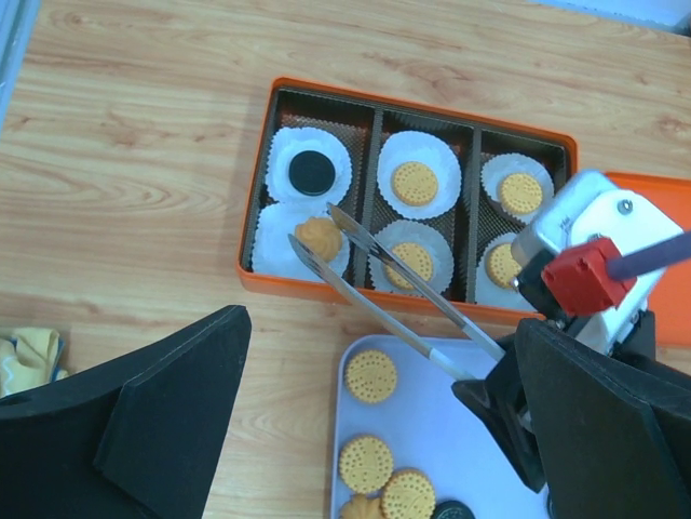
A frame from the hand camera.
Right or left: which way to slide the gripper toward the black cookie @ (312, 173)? left
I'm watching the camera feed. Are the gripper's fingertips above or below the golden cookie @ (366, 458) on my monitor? above
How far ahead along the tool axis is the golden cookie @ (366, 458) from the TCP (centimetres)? 4.9
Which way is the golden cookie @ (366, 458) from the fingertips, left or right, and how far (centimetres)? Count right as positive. -1.5
